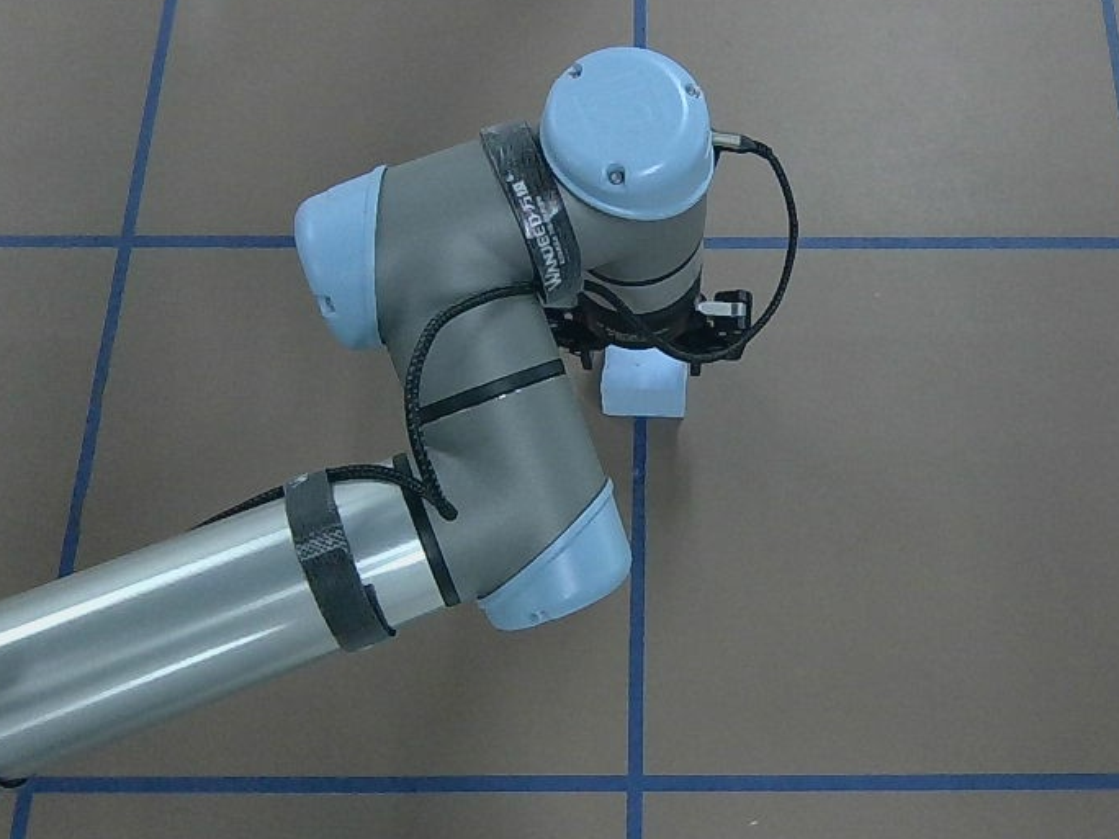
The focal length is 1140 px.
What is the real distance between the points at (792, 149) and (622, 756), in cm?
48.7
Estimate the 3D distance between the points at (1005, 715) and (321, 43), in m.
0.75
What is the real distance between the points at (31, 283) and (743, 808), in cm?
66.2
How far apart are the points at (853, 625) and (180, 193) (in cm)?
61.6
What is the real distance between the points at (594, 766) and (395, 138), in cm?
51.6
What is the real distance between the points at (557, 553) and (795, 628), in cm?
32.8
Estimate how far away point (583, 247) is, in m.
0.53
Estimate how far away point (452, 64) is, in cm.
95.5
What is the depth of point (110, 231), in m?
0.90
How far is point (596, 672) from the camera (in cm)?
78.3
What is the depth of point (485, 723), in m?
0.77
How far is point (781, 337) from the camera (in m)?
0.87
